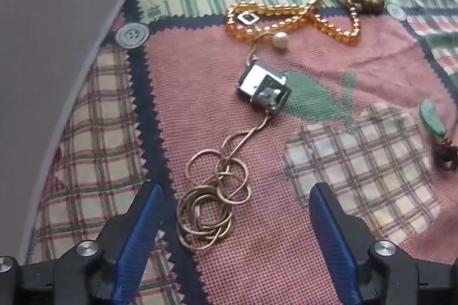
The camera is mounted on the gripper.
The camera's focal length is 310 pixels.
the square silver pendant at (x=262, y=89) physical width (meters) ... 0.031
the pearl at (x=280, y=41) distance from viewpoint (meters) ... 0.208
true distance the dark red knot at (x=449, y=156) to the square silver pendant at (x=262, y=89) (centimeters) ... 14.6
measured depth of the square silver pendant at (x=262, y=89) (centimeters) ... 18.5
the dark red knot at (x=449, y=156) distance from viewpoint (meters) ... 0.180
